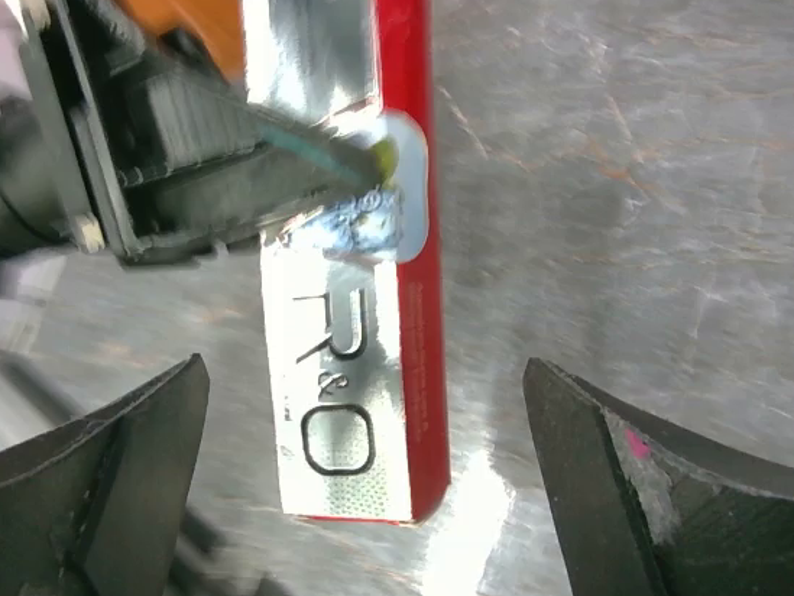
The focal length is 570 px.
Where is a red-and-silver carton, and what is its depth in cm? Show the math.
Pixel: (336, 18)
Edge pixels: (265, 237), (439, 229)
Size in pixels = √((439 − 265)² + (237 − 229)²) = 174 px
Physical size ≈ 6.0 cm
Depth = focal length × physical size / size in pixels = 570 × 6.0 / 174 = 19.7 cm
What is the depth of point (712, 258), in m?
0.27
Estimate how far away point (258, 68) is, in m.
0.19
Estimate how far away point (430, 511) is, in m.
0.19
